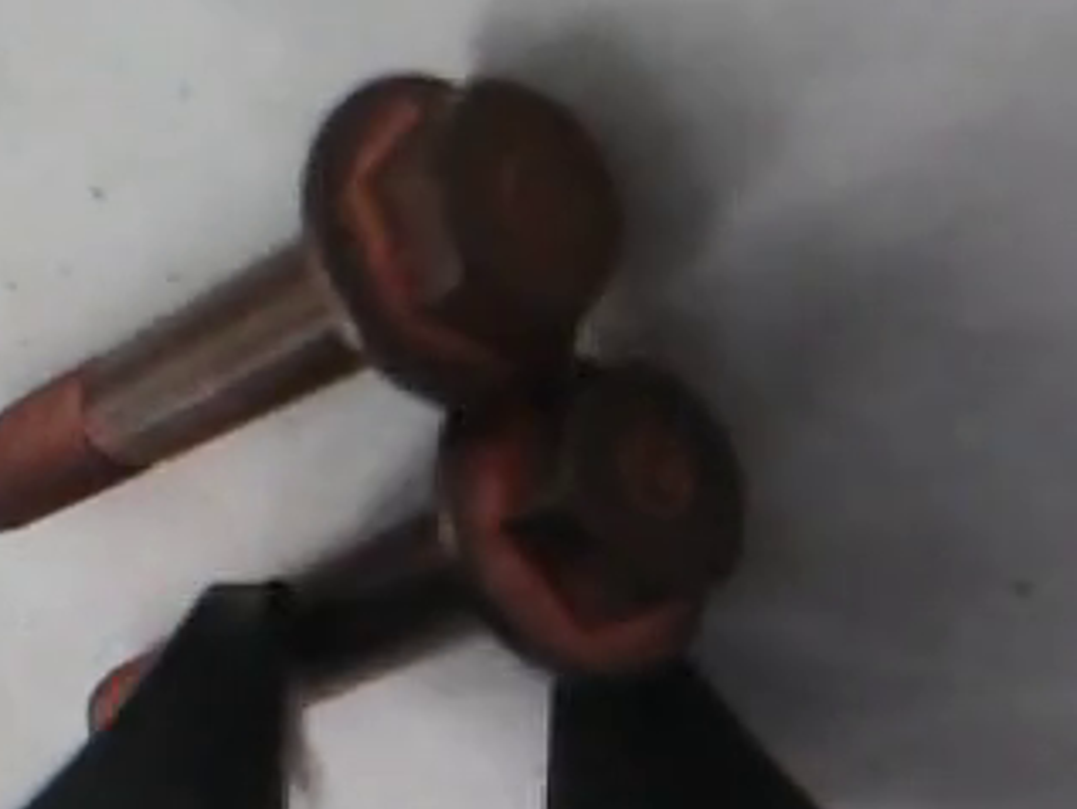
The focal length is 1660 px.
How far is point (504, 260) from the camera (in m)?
0.088
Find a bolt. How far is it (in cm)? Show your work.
Position in the image: (582, 528)
Edge pixels: (509, 398), (517, 649)
Size in the image = sqrt((517 - 509)**2 + (649 - 398)**2) = 251 px
True size ~ 1.4 cm
Depth = focal length * true size / size in the image = 1660 * 1.4 / 251 = 9.3 cm
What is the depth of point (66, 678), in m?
0.149
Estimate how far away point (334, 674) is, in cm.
12.2
